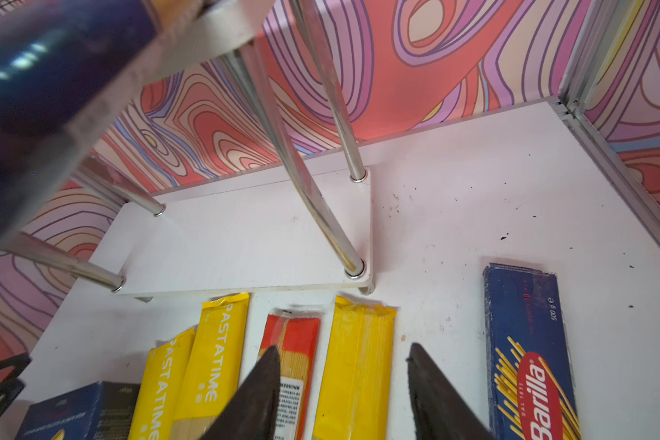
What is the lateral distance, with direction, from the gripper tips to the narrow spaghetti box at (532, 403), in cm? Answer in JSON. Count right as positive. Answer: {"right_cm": 18.4}
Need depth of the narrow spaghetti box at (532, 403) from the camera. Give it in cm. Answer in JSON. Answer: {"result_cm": 23.6}
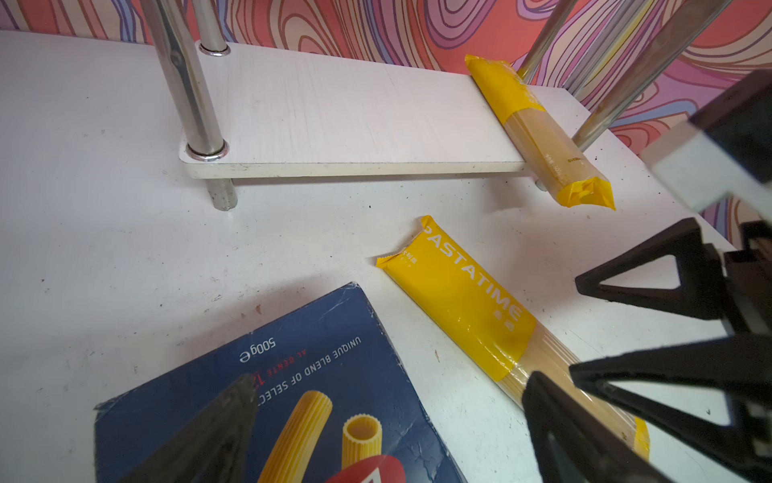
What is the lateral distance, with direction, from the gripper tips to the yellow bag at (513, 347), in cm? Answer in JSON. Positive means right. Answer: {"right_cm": 11.3}
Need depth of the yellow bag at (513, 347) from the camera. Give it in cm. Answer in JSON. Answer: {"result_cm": 24.0}
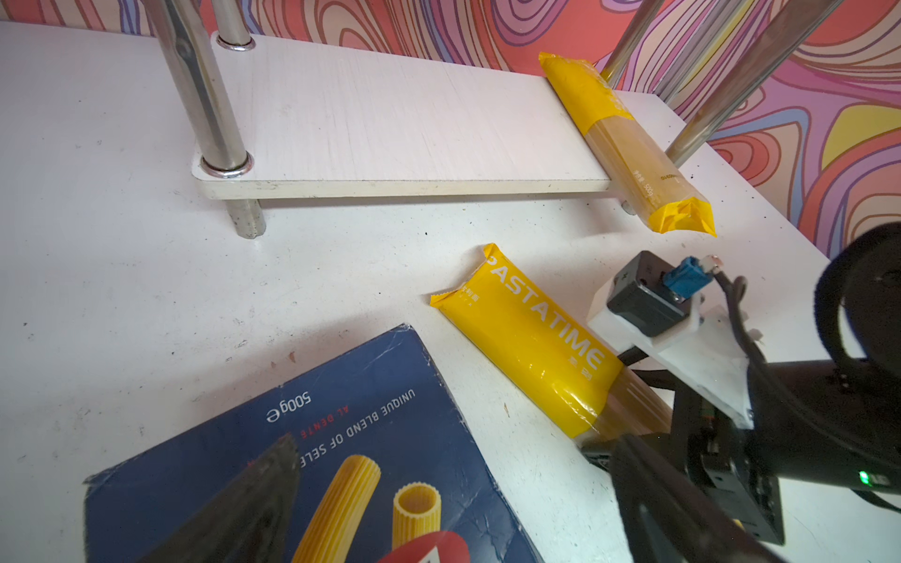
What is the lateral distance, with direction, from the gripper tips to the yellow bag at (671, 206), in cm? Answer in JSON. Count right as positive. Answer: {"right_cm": 20.6}
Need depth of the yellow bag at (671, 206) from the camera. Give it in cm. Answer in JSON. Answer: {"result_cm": 29.3}
